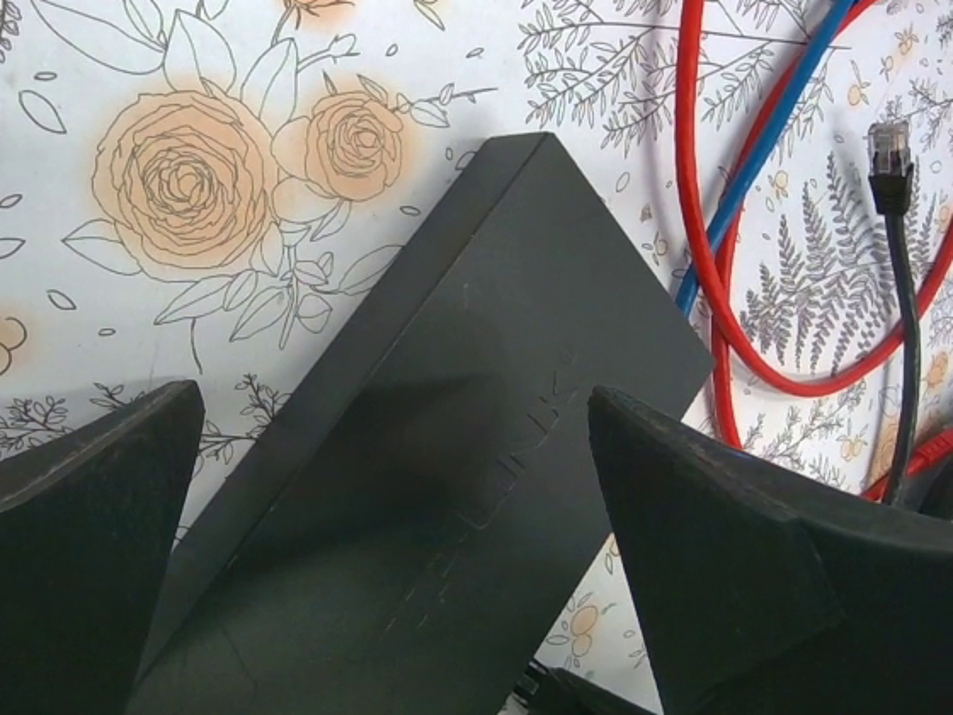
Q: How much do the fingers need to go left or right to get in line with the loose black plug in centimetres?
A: right 20.0 cm
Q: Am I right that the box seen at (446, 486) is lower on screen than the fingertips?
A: yes
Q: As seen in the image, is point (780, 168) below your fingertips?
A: no
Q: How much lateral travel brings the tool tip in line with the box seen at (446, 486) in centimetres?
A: right 1.3 cm
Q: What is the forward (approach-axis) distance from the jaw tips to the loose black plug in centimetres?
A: ~14.5 cm
